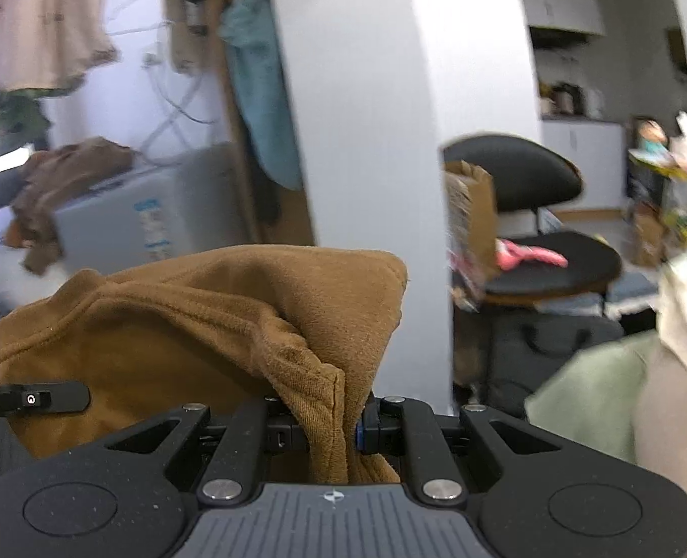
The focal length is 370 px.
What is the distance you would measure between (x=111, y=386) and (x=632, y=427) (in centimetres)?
49.0

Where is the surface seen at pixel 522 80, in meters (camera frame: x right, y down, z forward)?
(0.611, -0.680, 1.034)

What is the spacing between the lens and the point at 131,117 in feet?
3.712

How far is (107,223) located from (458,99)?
1.109 m

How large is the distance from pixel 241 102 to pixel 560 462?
0.940m

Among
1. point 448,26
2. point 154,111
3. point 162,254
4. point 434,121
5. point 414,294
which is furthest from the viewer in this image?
point 154,111

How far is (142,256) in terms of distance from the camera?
2.711 feet

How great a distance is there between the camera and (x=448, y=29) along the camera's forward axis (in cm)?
98.6

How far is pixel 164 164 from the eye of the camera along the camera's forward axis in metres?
0.856

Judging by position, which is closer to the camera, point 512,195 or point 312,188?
point 312,188

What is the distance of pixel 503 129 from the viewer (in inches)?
43.86

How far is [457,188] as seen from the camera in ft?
2.365

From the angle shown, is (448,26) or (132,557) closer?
(132,557)

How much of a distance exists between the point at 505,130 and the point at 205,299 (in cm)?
126.8

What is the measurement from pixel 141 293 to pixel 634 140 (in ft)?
10.971

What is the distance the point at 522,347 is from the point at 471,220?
1.295ft

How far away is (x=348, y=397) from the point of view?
10.3 cm

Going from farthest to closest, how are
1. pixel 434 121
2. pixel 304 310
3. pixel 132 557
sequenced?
1. pixel 434 121
2. pixel 304 310
3. pixel 132 557

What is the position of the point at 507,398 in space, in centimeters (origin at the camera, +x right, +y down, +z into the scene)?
(46.1, 33.0, 93.4)

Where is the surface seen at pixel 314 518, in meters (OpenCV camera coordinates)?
(-0.004, 0.035, 0.047)

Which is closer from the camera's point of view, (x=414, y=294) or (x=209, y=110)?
(x=414, y=294)

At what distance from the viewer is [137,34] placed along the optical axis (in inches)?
39.43

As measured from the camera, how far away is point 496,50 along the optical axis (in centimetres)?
99.8
